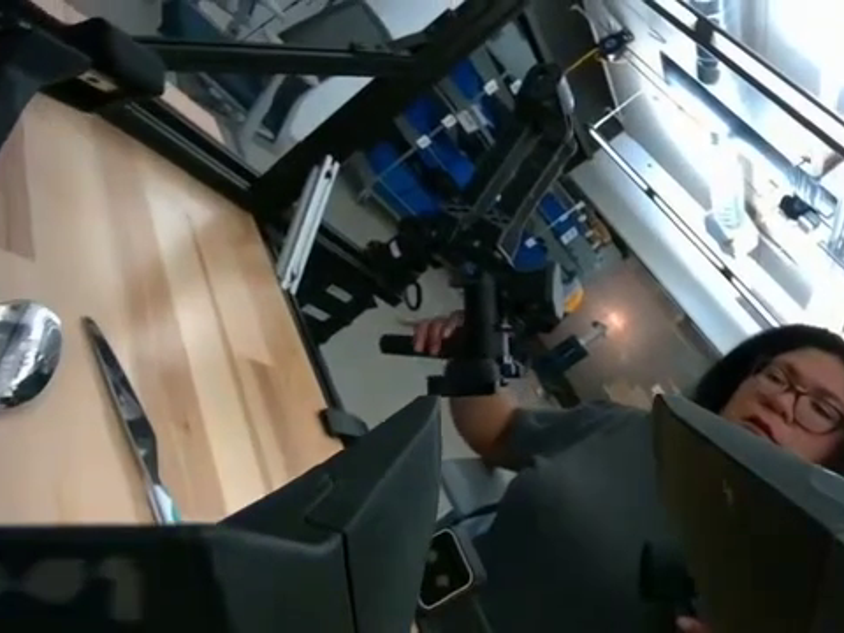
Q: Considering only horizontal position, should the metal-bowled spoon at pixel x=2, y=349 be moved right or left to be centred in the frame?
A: Right.
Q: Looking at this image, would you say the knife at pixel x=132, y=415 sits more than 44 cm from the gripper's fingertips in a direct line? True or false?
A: False.
